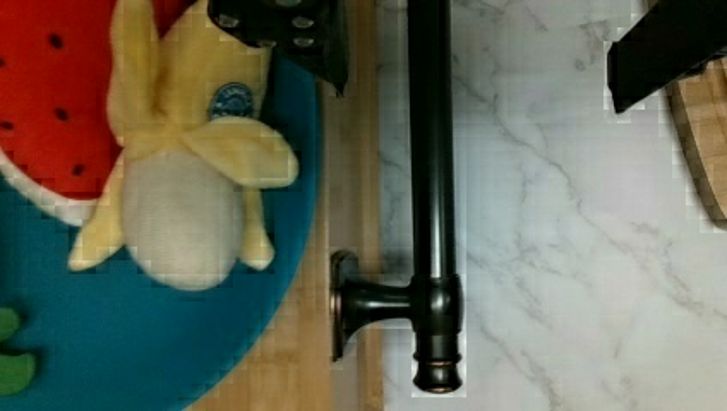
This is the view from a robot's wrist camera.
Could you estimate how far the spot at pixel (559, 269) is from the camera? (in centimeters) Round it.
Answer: 33 cm
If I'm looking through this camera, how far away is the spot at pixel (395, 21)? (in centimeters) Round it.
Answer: 35 cm
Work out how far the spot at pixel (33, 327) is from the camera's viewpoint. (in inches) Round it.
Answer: 10 in
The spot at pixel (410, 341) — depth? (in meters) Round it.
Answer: 0.35 m
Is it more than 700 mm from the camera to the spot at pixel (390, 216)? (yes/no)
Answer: no
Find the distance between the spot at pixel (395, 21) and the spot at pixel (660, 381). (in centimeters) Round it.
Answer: 28 cm
